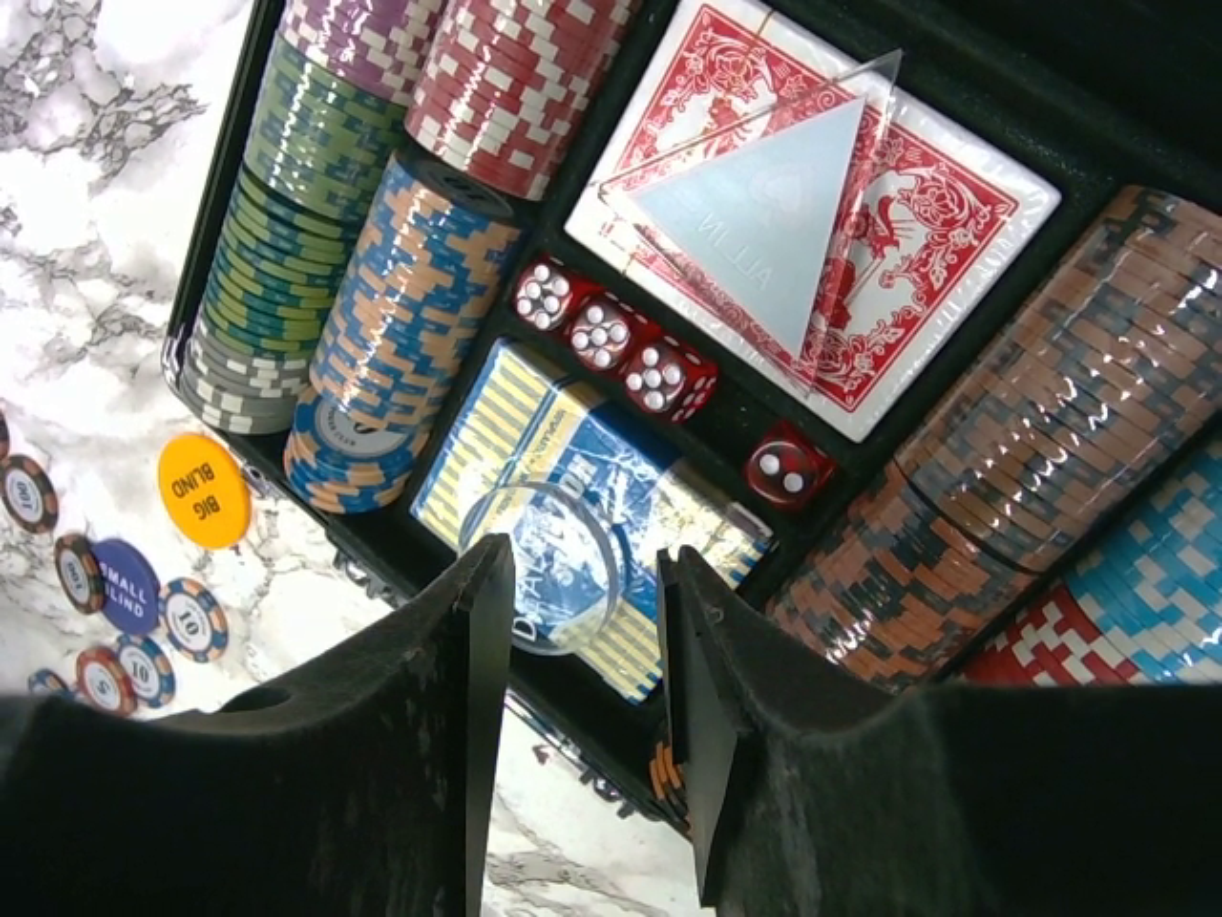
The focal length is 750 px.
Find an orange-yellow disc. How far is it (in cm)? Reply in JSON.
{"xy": [205, 495], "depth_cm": 30.6}
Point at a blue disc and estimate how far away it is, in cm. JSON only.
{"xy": [128, 577], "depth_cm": 34.4}
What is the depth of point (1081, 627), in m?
0.151
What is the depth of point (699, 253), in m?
0.170
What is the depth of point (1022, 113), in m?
0.142
